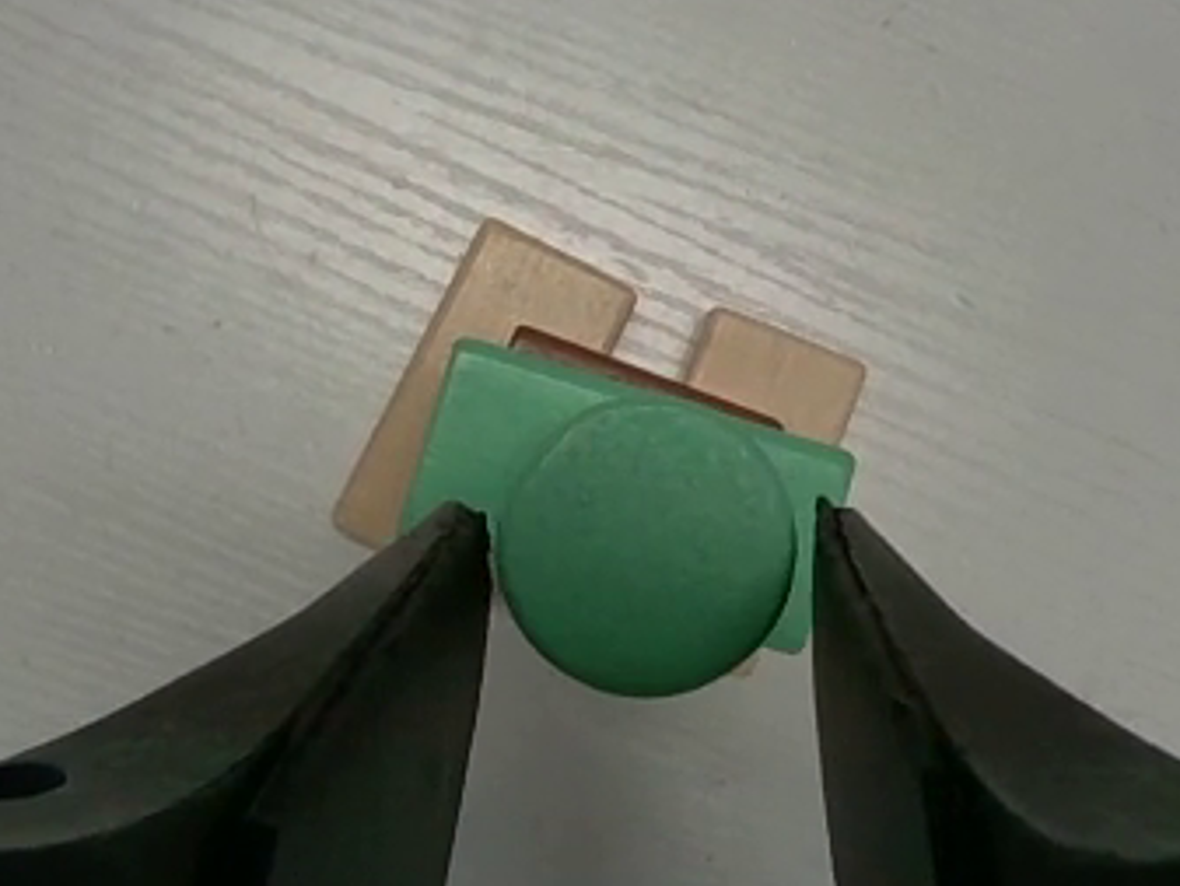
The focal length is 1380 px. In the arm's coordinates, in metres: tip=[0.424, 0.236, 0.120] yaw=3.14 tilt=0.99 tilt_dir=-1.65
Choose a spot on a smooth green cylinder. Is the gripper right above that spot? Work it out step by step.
Smooth green cylinder: pixel (646, 544)
Going straight down, the gripper lands at: (646, 541)
Offset right in the picture ≈ -0.001 m
Offset up in the picture ≈ 0.000 m
Picture right, in the arm's axes = (cos(yaw), sin(yaw)) = (cos(3.14), sin(3.14)) = (-1.000, 0.002)
Picture up, in the arm's axes = (-sin(yaw), cos(yaw)) = (-0.002, -1.000)
Move = offset right × picture right + offset up × picture up = -0.001 × (-1.000, 0.002) + 0.000 × (-0.002, -1.000) = (0.001, 0.000) m
Goal = tip + move = (0.424, 0.236) + (0.001, 0.000) = (0.425, 0.236) m
Length of the move = √(0.001² + 0.000²) = 0.001 m
Lined up (within 0.02 m)? 0.001 < 0.02, so yes
